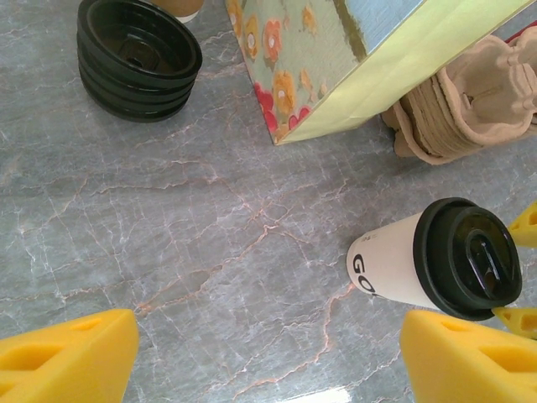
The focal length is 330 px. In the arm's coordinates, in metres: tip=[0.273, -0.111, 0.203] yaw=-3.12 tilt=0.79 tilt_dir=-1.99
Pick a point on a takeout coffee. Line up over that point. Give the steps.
Takeout coffee: pixel (394, 264)
Where the gripper would land: (178, 300)
Error right in the picture ≈ 0.154 m
Error up in the picture ≈ 0.026 m
Picture right, in the arm's axes = (cos(yaw), sin(yaw)) = (cos(-3.12), sin(-3.12)) = (-1.000, -0.022)
Picture up, in the arm's axes = (-sin(yaw), cos(yaw)) = (0.022, -1.000)
Move = error right * picture right + error up * picture up = 0.154 * (-1.000, -0.022) + 0.026 * (0.022, -1.000) = (-0.153, -0.029) m
New position = tip + move = (0.273, -0.111) + (-0.153, -0.029) = (0.120, -0.140) m
Distance to move = sqrt((-0.153)^2 + (-0.029)^2) = 0.156 m
Lined up before the move (within 0.02 m)? 0.156 >= 0.02, so no
